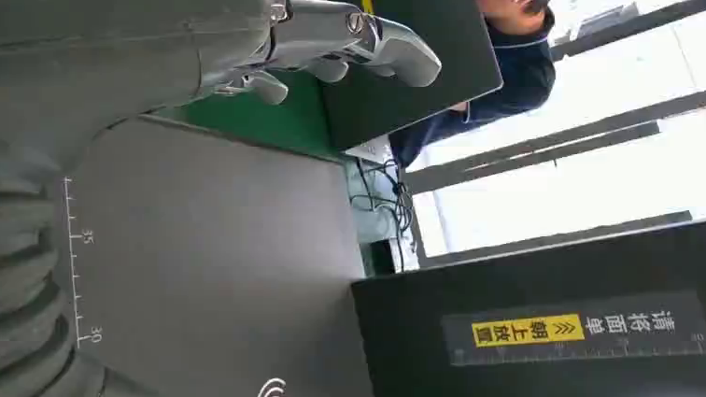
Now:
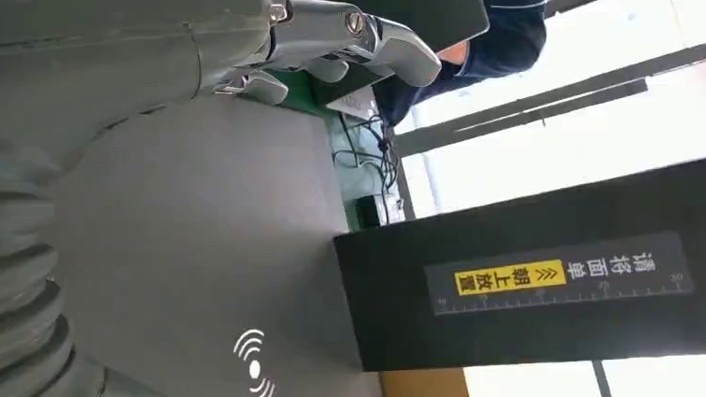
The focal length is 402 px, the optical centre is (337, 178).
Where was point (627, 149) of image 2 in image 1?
[641, 191]
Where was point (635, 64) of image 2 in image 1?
[646, 107]
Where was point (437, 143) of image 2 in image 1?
[448, 182]
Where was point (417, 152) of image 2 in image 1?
[428, 191]
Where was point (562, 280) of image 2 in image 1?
[580, 335]
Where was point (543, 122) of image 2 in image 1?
[555, 163]
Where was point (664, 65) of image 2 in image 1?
[676, 108]
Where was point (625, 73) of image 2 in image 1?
[636, 115]
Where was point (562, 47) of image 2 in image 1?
[572, 88]
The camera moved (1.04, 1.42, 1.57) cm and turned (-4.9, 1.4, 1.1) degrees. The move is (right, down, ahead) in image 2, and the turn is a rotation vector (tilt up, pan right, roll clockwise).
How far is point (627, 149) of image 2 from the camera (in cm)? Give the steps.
Same point in image 1: (641, 191)
Lens distortion: small
With the camera's turn undone = (641, 191) rotated by (4.9, -1.4, -1.1) degrees = (626, 151)
Shift in y = 151 - 149 = 2 px, too small to triangulate
Depth by eye ≈ 295.7 cm
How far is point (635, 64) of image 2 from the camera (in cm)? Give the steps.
Same point in image 1: (646, 107)
Lens distortion: small
With the camera's turn undone = (646, 107) rotated by (4.9, -1.4, -1.1) degrees = (635, 67)
Shift in y = 67 - 64 = 3 px, too small to triangulate
Depth by eye ≈ 295.8 cm
